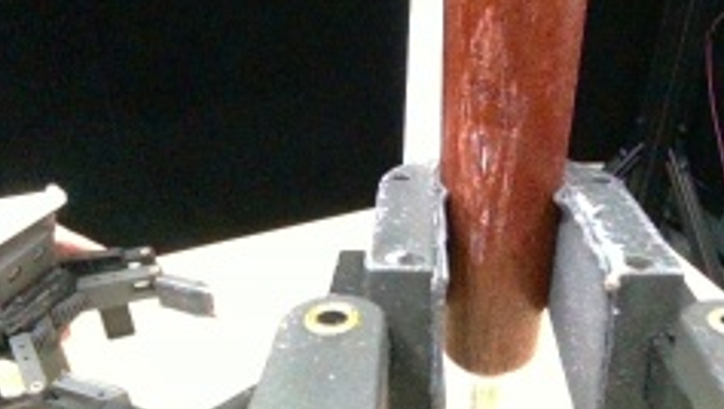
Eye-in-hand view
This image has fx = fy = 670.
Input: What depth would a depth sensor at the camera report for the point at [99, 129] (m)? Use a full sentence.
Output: Looking through the camera, the point at [99, 129] is about 1.012 meters away.
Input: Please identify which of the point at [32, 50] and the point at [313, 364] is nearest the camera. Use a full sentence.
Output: Measured from the camera, the closer of the point at [32, 50] and the point at [313, 364] is the point at [313, 364].
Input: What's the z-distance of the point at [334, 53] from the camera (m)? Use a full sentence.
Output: The picture puts the point at [334, 53] at a depth of 1.069 meters.
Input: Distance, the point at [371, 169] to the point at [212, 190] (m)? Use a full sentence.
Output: From the point at [371, 169] to the point at [212, 190] it is 0.279 meters.
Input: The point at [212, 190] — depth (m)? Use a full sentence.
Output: The point at [212, 190] has a depth from the camera of 1.124 meters.
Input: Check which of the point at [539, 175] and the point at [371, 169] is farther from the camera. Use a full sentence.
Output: Of the point at [539, 175] and the point at [371, 169], the one farther from the camera is the point at [371, 169].
